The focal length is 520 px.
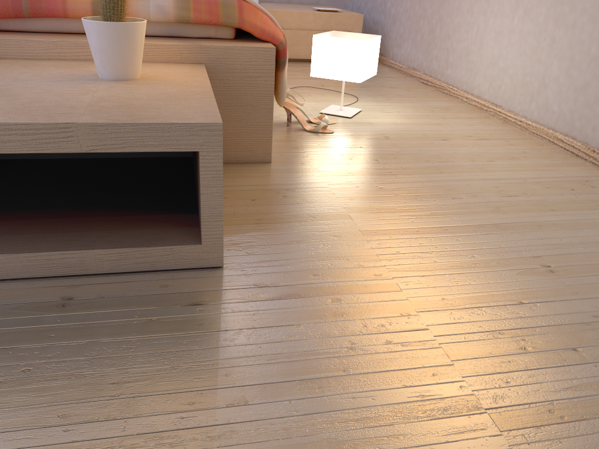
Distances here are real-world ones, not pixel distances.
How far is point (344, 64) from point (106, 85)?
47.4 inches

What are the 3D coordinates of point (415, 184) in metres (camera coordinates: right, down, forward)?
(0.35, -0.12, 1.58)

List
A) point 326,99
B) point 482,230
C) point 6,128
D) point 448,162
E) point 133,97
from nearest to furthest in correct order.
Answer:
point 6,128
point 133,97
point 482,230
point 448,162
point 326,99

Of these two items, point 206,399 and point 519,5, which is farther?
point 519,5

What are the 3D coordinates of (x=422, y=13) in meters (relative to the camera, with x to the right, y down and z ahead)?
(0.75, -1.29, 3.17)

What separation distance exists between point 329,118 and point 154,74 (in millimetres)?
1048

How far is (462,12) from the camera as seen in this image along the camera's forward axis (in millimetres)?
2723

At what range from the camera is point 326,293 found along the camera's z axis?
1.01 metres

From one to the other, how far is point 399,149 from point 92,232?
119 centimetres

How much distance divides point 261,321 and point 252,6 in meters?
1.09

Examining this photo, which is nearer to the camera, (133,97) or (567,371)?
(567,371)

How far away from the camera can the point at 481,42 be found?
2.57 meters

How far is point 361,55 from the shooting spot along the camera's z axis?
210cm

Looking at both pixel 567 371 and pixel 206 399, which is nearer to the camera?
pixel 206 399

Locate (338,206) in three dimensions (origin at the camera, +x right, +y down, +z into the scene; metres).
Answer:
(0.11, -0.05, 1.40)

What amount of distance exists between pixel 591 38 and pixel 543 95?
30cm

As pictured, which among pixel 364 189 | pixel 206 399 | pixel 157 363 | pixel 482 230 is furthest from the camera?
pixel 364 189

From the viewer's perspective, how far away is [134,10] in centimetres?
148

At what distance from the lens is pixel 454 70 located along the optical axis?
2.82m

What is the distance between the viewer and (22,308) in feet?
2.99

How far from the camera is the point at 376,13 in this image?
153 inches

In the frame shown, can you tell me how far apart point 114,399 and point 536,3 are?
2.23m

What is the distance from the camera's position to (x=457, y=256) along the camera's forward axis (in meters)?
1.18
